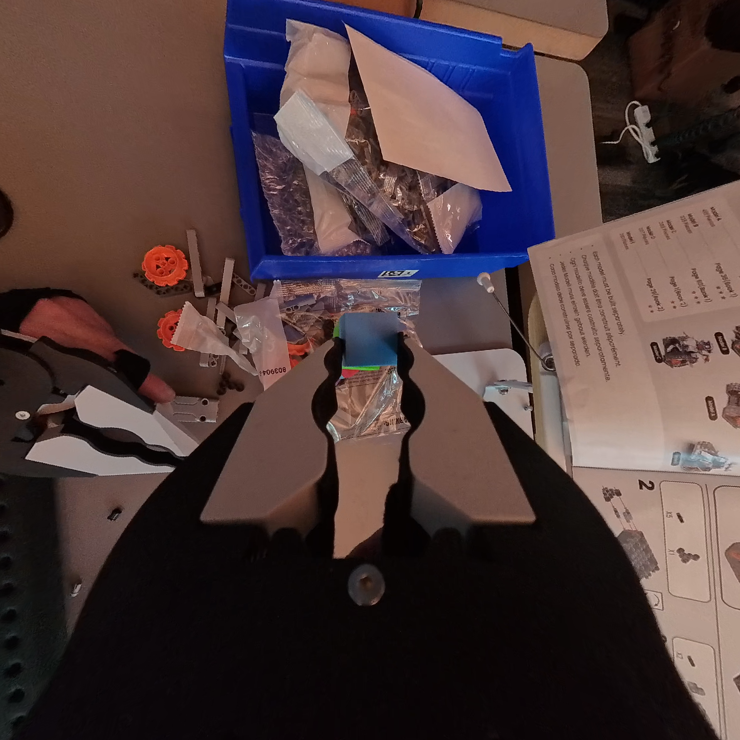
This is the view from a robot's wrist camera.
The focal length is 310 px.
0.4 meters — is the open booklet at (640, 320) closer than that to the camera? Yes.
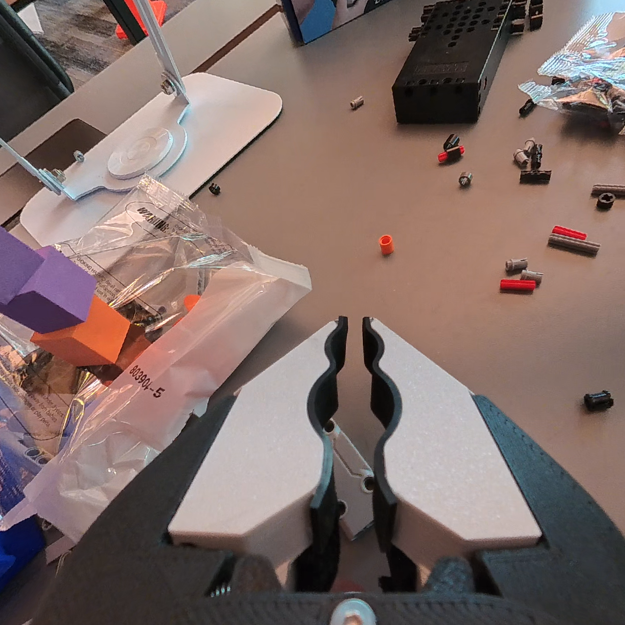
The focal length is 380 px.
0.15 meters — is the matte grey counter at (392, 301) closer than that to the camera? No.
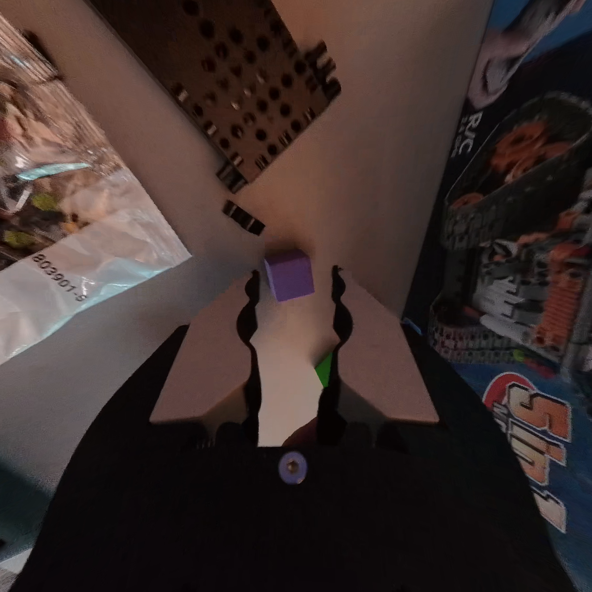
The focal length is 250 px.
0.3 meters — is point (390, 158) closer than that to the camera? Yes.
